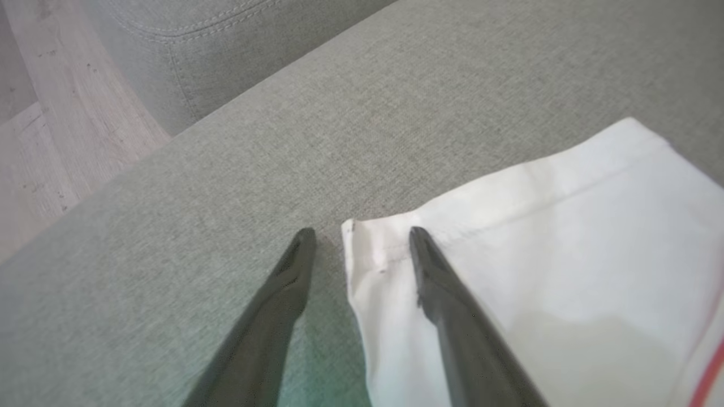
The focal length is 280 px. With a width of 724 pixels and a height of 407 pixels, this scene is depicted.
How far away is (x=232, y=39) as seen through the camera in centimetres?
21.1

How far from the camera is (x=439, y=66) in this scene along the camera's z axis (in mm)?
150

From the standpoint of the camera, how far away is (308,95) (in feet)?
0.499

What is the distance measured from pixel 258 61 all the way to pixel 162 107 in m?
0.098

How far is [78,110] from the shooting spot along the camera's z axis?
605 millimetres

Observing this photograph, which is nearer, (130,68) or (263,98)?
(263,98)

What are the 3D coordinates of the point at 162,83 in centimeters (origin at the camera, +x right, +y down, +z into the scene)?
(-16.5, -11.0, 22.2)

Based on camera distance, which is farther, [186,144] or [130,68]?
[130,68]

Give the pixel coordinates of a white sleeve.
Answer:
(565,237)

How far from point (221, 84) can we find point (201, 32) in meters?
0.038

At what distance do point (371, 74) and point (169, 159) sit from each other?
4.60 inches

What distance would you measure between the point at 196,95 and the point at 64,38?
88.8 cm

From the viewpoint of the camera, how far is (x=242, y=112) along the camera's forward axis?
0.499 ft

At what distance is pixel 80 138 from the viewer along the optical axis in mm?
581

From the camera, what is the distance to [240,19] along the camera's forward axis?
0.684 ft

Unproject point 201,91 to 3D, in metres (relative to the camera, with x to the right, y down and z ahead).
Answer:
(-0.134, -0.104, 0.226)

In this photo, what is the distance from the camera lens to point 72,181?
549 mm
